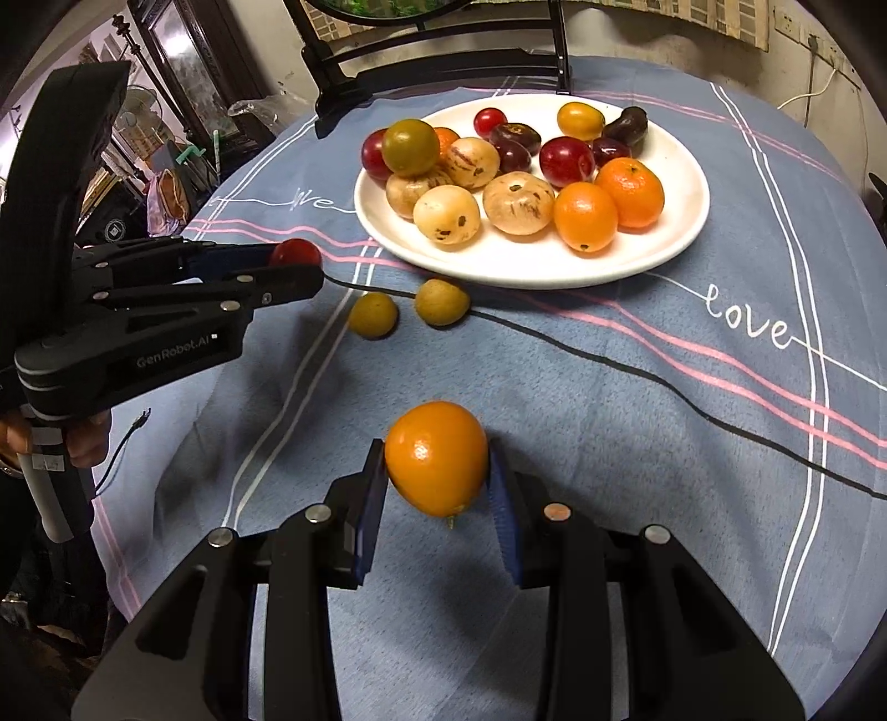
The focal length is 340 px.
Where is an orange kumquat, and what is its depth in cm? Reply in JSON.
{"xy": [436, 457], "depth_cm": 10.2}
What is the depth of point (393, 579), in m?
0.133
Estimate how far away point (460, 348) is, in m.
0.179
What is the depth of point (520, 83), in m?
0.336
